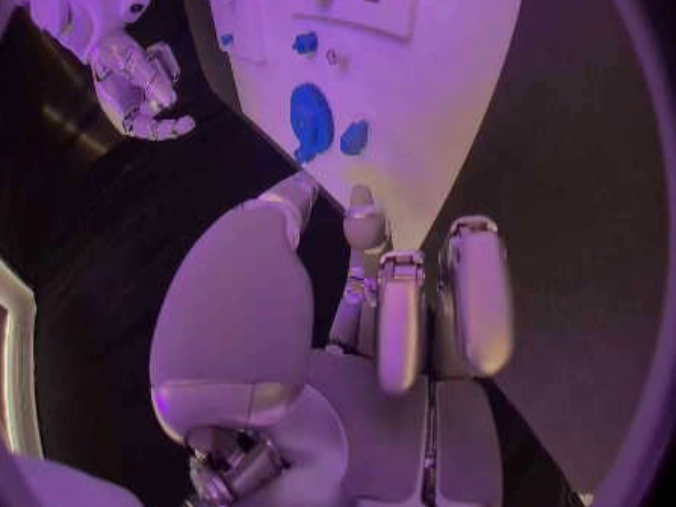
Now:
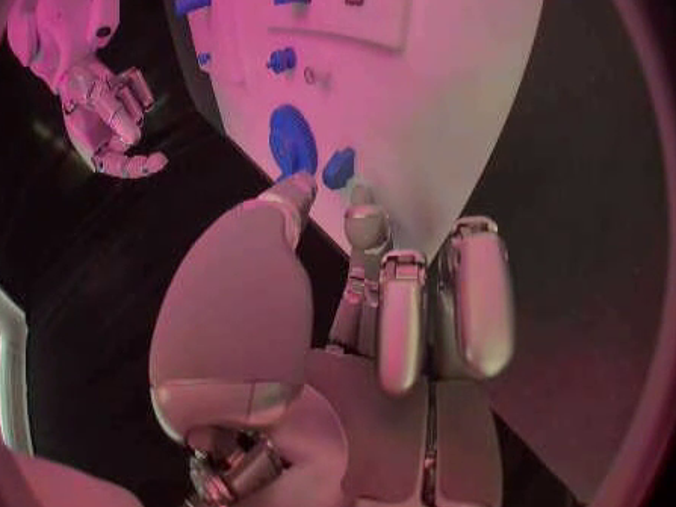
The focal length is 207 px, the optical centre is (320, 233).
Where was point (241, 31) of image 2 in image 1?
[266, 14]
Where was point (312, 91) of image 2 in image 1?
[332, 71]
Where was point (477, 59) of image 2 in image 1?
[468, 50]
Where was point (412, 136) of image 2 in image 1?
[416, 112]
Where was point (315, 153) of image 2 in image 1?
[332, 126]
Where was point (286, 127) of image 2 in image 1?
[306, 102]
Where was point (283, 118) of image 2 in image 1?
[304, 94]
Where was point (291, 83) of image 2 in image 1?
[313, 64]
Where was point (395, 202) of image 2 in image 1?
[402, 169]
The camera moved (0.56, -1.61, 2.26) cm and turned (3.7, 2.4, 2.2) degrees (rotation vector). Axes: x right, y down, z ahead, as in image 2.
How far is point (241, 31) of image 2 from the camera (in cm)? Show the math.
Same point in image 1: (266, 14)
Lens distortion: too large to triangulate
Estimated depth ≈ 16.3 cm
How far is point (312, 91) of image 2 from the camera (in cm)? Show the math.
Same point in image 1: (332, 71)
Lens distortion: too large to triangulate
Estimated depth ≈ 14.7 cm
